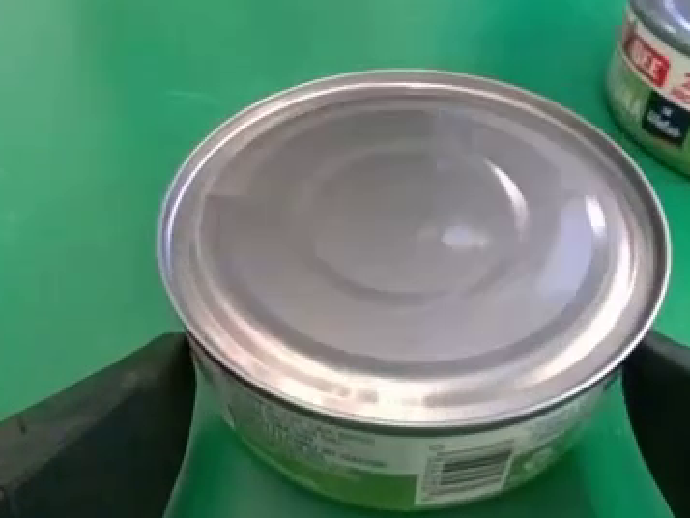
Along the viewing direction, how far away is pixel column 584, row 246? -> 9.9 cm
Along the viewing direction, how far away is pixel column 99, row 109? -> 19.6 cm
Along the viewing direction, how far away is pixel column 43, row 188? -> 17.2 cm
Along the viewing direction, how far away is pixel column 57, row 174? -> 17.5 cm
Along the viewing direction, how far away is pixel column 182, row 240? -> 10.1 cm
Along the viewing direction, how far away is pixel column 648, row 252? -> 9.9 cm
